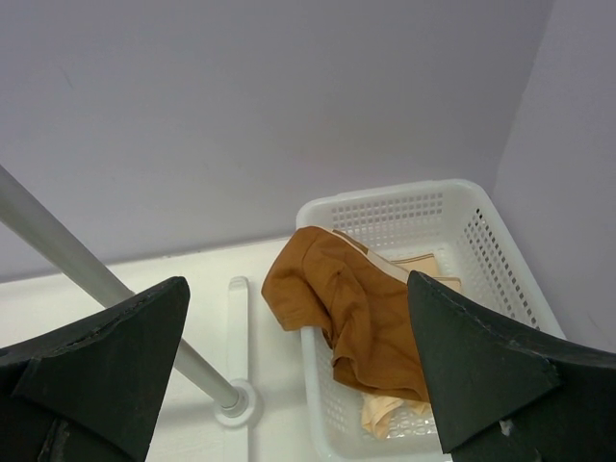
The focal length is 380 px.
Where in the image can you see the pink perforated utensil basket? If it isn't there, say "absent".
absent

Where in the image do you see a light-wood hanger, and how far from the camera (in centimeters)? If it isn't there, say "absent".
absent

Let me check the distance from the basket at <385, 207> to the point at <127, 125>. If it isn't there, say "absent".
36.0 cm.

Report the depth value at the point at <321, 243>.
48.6 cm.

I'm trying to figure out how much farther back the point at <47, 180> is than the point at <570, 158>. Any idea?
10.4 cm.

